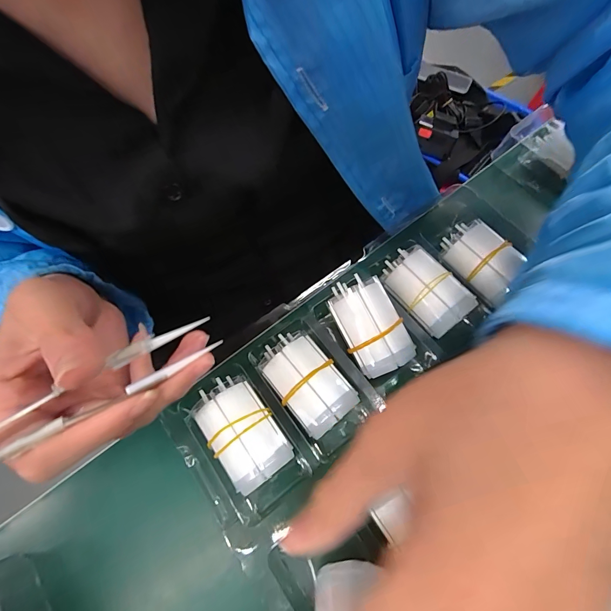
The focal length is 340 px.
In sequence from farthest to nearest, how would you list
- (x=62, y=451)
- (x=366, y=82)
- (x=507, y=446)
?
(x=366, y=82) → (x=62, y=451) → (x=507, y=446)

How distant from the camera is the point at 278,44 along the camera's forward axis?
0.161m

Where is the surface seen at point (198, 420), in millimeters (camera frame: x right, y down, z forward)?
(-63, 68, 204)

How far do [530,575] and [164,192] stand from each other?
207 millimetres

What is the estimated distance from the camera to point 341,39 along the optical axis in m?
0.163

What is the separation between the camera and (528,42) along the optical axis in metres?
0.199

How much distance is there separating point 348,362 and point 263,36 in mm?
180

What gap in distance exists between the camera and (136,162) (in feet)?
0.597

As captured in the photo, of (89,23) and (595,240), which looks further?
(89,23)

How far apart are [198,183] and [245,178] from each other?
1.01 inches

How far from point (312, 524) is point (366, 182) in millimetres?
207

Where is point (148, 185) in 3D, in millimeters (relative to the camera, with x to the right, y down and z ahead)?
(-84, -65, 185)

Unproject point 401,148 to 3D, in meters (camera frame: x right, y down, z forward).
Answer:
(0.064, -0.105, 0.229)

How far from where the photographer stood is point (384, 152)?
22.5 cm

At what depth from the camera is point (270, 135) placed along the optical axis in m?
0.183

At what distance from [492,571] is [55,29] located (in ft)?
0.828

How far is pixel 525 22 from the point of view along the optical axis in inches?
7.55

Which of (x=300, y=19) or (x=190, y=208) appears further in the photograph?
(x=190, y=208)

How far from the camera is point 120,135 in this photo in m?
0.178

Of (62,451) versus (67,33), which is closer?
(62,451)

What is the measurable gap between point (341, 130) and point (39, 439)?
0.203 meters

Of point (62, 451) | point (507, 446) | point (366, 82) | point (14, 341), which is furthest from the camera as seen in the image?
point (366, 82)

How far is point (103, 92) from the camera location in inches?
6.73
